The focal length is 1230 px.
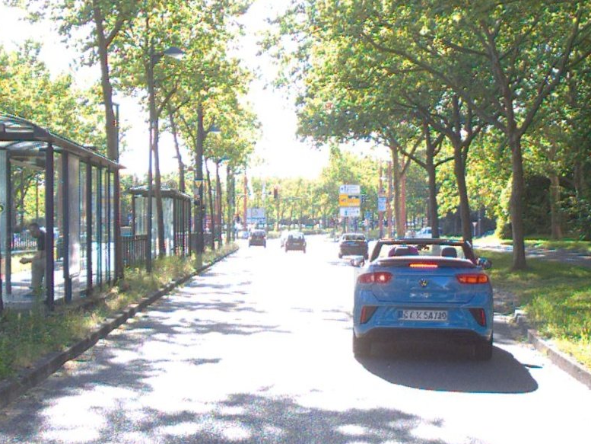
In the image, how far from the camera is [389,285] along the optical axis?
1467 cm

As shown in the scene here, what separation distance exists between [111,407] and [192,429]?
4.40 feet

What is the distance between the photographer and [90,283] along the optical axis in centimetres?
2155

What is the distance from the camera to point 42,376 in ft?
39.8

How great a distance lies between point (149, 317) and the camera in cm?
2113

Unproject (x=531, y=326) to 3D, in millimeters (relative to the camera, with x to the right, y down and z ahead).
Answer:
(3626, 1529, 18930)

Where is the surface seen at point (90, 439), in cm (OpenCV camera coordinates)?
(-151, 151, 897)

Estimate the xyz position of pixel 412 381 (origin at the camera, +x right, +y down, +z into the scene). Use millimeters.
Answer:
(1235, 1606, 12925)

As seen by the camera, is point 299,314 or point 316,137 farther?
point 316,137

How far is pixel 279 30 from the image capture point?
42.9 metres

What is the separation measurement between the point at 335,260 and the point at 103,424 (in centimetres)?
5587

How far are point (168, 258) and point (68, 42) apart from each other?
8.08 meters

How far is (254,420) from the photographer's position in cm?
1004

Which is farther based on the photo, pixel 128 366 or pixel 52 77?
pixel 52 77

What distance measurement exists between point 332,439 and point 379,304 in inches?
222

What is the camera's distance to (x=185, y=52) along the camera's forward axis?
39.3 meters

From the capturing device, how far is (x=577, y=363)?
553 inches

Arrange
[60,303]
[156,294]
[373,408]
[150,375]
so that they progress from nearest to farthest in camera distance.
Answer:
[373,408]
[150,375]
[60,303]
[156,294]

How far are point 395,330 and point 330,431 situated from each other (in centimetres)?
526

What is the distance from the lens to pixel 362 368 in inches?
556

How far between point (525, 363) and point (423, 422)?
16.6 feet

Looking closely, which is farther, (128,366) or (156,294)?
(156,294)

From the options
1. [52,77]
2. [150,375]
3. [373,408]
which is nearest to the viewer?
[373,408]
